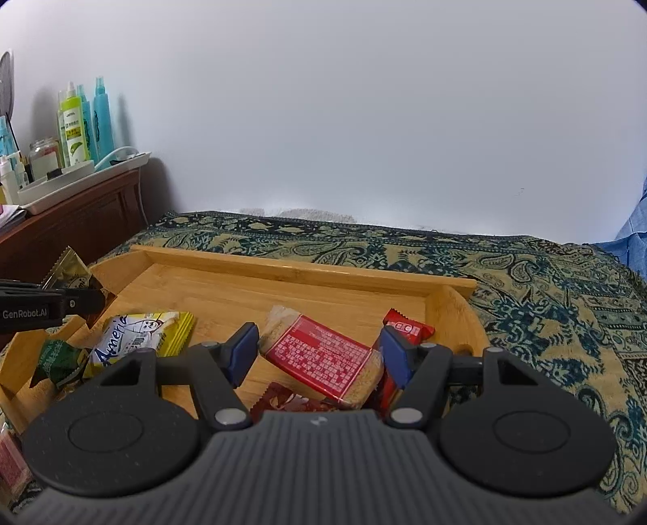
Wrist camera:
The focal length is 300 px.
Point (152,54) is 32.7 centimetres above the bed.
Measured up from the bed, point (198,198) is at 1.6 centimetres.
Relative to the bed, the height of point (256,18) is 33.4 centimetres.
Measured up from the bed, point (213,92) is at 21.5 centimetres.
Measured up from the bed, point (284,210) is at 0.0 centimetres.
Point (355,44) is 26.9 centimetres above the bed.
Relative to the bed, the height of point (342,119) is 14.9 centimetres.
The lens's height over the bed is 14.2 centimetres.
